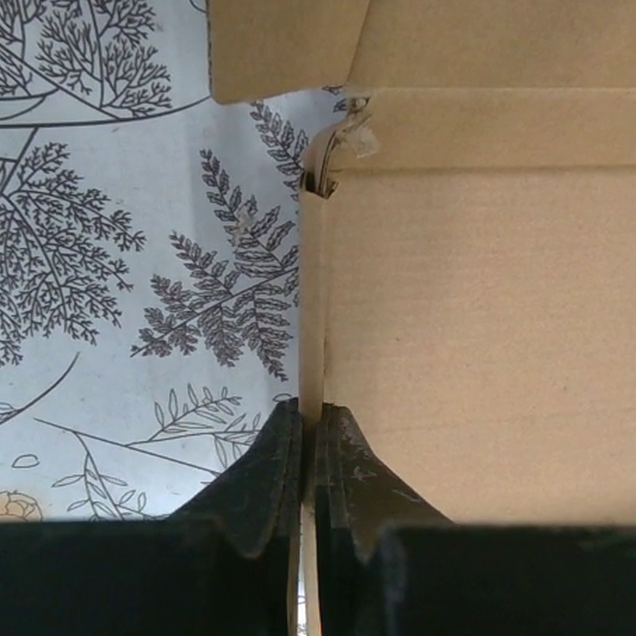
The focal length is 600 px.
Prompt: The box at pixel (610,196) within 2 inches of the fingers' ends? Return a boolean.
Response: false

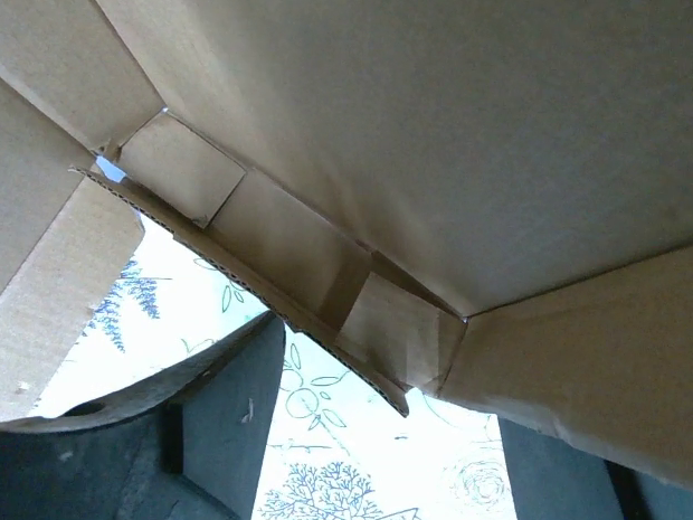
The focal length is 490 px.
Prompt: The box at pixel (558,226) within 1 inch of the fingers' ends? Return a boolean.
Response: false

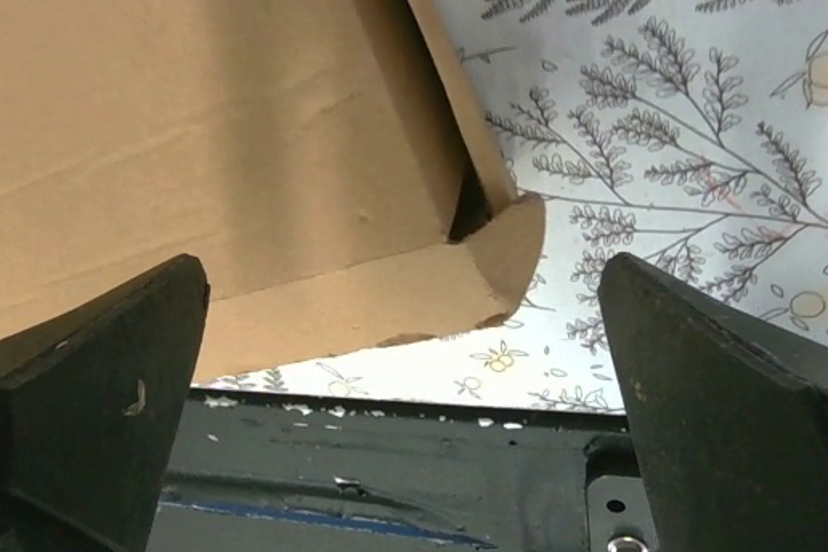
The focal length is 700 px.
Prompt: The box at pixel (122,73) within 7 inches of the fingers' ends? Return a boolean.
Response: true

